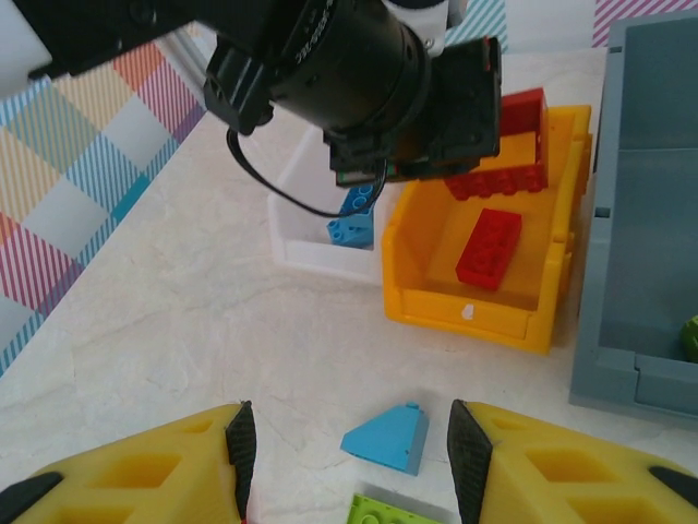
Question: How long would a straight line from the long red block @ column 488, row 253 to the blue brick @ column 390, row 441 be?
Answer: about 0.160 metres

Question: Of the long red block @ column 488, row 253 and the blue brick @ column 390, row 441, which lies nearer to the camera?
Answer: the blue brick

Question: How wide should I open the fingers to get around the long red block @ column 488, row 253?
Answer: about 0.036 metres

